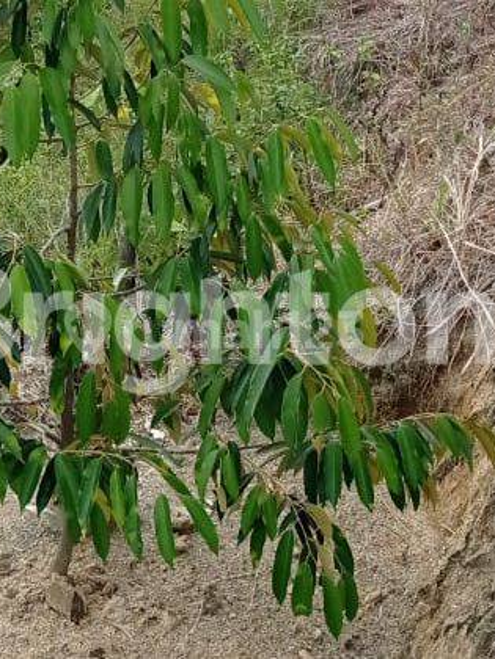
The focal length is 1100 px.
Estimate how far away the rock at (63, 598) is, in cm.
245.1
